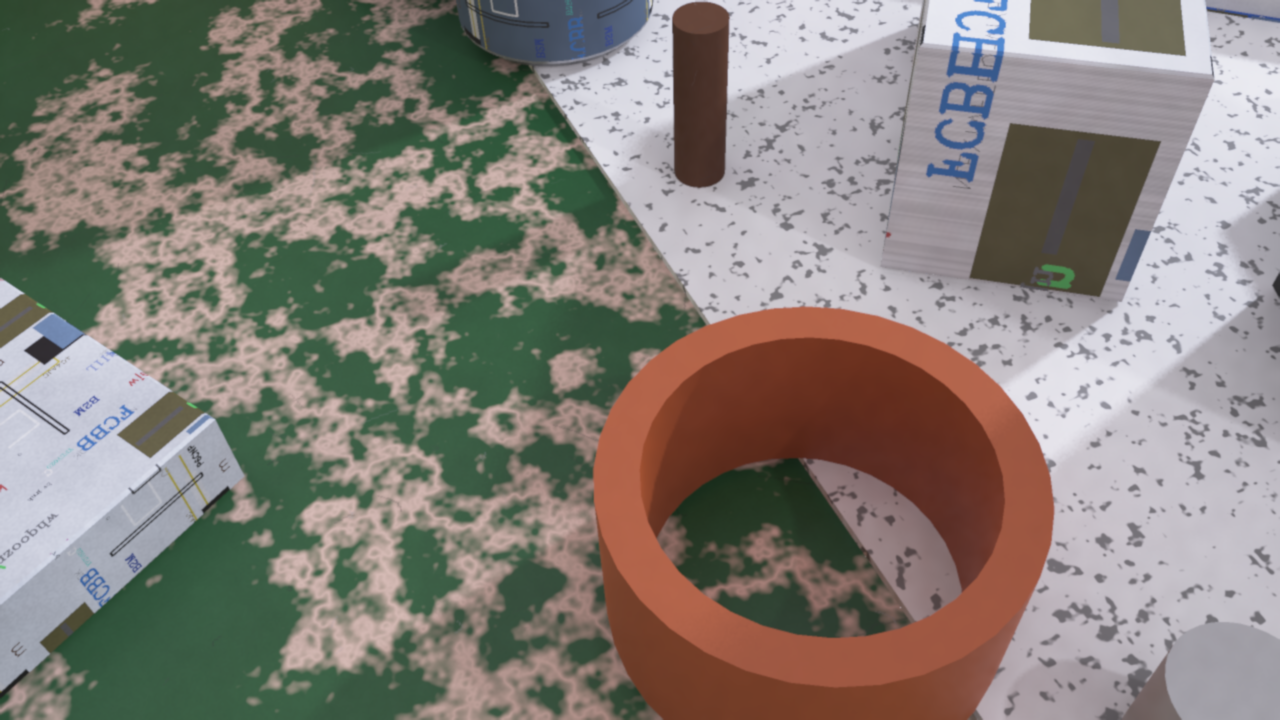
the box at (1044, 138) / the cylinder at (700, 92) distance (metres): 0.101
the spot at (1163, 275) / the spot at (1247, 689) distance (metres): 0.153
the spot at (59, 621) / the spot at (84, 179) distance (metres): 0.178
